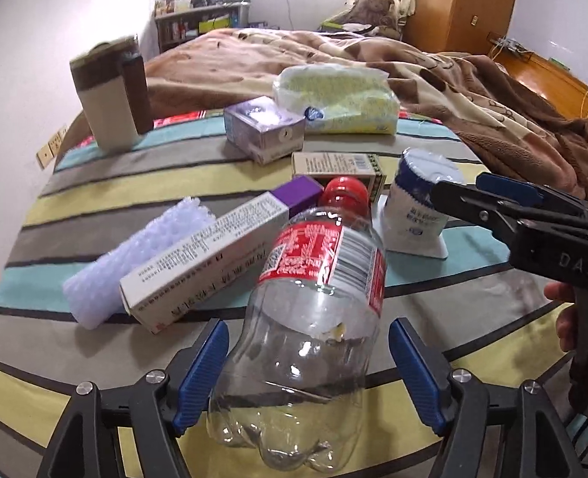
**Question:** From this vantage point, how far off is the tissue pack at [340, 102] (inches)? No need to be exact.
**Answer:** The camera is 11 in from the tissue pack at [340, 102].

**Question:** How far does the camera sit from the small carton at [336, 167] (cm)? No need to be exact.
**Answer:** Roughly 19 cm from the viewpoint.

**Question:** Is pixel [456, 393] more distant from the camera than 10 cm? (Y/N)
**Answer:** N.

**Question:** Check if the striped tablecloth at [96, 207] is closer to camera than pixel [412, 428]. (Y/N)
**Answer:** N.

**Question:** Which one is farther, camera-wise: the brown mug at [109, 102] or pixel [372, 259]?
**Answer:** The brown mug at [109, 102], I'd say.

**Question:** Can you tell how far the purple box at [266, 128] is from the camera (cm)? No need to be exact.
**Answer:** Roughly 21 cm.

